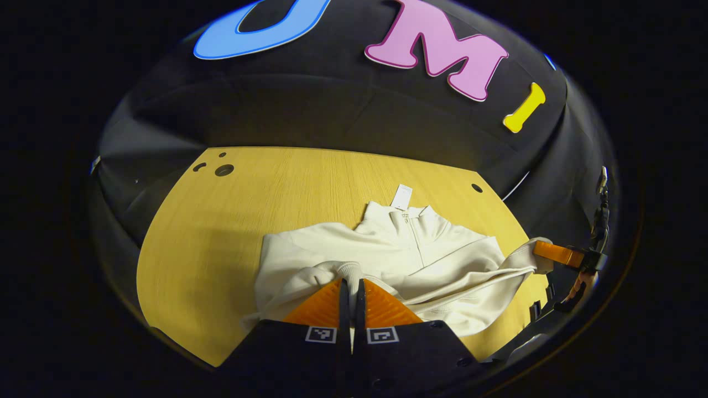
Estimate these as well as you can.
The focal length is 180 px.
Where along the depth axis is the table @ (209, 231), counting from the camera? It may not be in the frame, in which case answer none.
Answer: Roughly 9.7 inches from the viewpoint.
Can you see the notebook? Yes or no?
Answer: No.
How distant is the spot at pixel (397, 73) from the spot at pixel (464, 120)?
Answer: It's about 10.3 inches.
From the camera's point of view, is the spot at pixel (390, 132) more than 40 inches away? Yes or no?
Answer: No.
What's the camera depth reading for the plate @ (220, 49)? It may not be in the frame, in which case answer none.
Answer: none
